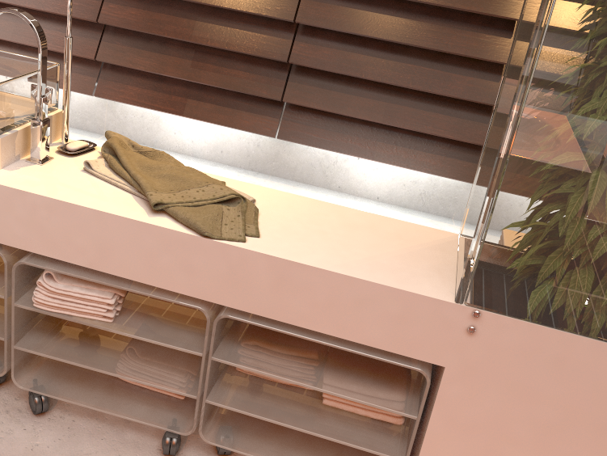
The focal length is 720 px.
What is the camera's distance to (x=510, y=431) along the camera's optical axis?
5.03 feet

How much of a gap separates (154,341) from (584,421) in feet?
3.07

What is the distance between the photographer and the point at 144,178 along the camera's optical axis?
5.43 feet

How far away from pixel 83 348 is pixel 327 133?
195 cm

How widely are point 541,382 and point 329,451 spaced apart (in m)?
0.57

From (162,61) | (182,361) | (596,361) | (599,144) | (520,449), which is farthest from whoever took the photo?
(162,61)

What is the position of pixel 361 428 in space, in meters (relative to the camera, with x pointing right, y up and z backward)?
(0.13, -0.47, -1.70)

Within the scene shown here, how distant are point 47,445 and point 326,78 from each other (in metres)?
2.19

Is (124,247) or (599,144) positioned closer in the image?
(599,144)

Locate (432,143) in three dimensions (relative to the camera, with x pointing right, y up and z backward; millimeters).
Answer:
(607, 400, -3396)

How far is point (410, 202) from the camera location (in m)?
3.65

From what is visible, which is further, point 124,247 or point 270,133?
point 270,133

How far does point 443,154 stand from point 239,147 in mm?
1057

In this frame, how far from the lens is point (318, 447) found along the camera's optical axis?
179 cm

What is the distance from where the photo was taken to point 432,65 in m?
3.24

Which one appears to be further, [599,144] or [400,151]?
[400,151]

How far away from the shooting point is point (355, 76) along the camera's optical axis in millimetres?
3289

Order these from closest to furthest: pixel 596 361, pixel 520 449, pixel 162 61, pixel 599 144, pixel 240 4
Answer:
pixel 599 144 → pixel 596 361 → pixel 520 449 → pixel 240 4 → pixel 162 61

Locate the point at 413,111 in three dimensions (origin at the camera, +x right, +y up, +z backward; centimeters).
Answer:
(51, 54, -333)

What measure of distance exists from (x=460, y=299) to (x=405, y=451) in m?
0.43

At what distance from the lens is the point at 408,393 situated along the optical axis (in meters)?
1.64

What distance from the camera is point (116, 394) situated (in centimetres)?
183

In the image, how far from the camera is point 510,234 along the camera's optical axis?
1366 mm
